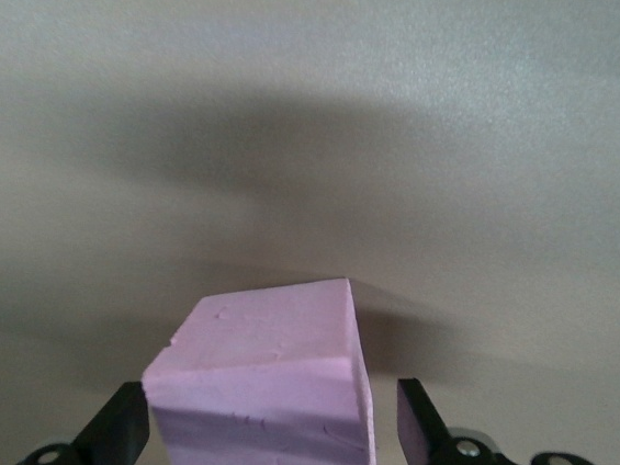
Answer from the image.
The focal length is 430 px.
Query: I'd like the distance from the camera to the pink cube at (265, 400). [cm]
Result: Approximately 11.8 centimetres.
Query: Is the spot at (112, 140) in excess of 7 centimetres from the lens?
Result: Yep.
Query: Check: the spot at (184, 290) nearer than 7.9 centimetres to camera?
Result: Nope.
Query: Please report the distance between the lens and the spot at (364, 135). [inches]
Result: Approximately 6.0 inches.
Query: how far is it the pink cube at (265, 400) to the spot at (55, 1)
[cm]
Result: Approximately 15.8 centimetres.
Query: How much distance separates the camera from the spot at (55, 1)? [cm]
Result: Approximately 15.2 centimetres.
